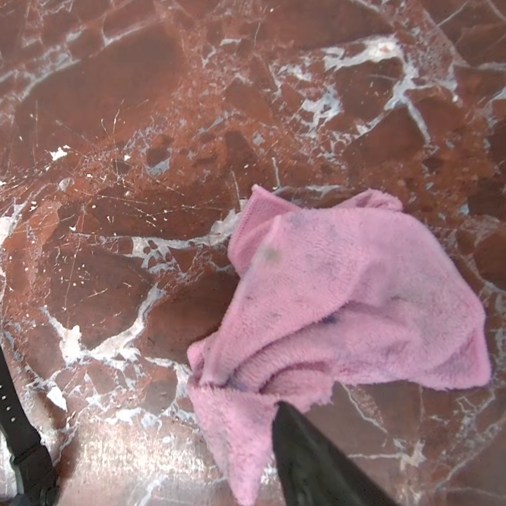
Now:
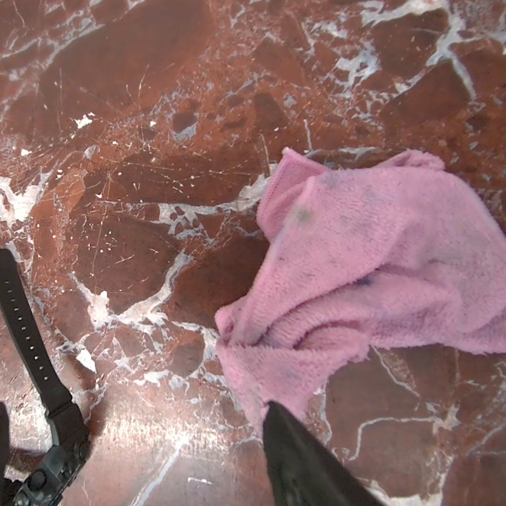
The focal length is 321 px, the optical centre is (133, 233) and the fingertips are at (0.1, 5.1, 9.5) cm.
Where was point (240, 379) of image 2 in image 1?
[209, 421]
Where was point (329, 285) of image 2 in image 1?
[295, 325]
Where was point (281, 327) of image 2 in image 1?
[248, 369]
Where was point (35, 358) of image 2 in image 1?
[2, 398]
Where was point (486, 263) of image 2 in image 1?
[444, 301]
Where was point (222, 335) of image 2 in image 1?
[194, 372]
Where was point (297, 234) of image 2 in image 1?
[265, 272]
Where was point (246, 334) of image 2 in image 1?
[214, 375]
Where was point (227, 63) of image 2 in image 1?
[198, 101]
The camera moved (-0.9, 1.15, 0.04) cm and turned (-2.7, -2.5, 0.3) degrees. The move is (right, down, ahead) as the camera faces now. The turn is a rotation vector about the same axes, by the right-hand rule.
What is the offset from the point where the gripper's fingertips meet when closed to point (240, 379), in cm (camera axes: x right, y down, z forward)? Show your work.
In image 1: (209, 421)
Lens distortion: small, but non-square pixels can throw off triangulation
Depth ≈ 16.5 cm
Right of the camera ≈ 5.5 cm
Down from the camera ≈ 7.0 cm
Offset = (right, down, depth) - fingertips = (5.5, 7.0, 16.5) - (0.1, 5.1, 9.5) = (5.4, 1.9, 7.0) cm
Would closing now pinch that exact spot? no
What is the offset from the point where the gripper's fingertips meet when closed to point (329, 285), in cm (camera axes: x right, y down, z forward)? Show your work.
In image 1: (295, 325)
Lens distortion: small, but non-square pixels can throw off triangulation
Depth ≈ 16.1 cm
Right of the camera ≈ 9.9 cm
Down from the camera ≈ 2.4 cm
Offset = (right, down, depth) - fingertips = (9.9, 2.4, 16.1) - (0.1, 5.1, 9.5) = (9.8, -2.7, 6.6) cm
Would closing now pinch that exact spot? no
